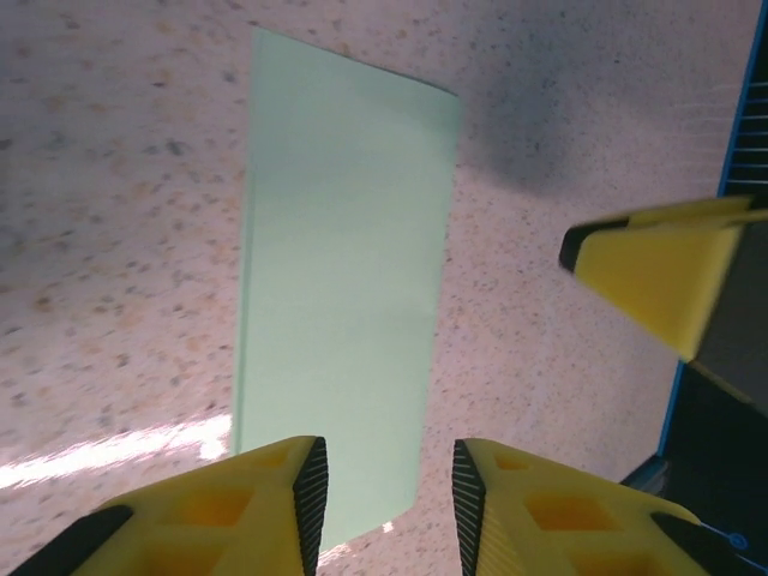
**Question:** Can u tell how long the paper at 351,167 is
**Answer:** 19.7 cm.

**Question:** Let me know the depth of the paper at 351,167.
**Answer:** 17.0 cm.

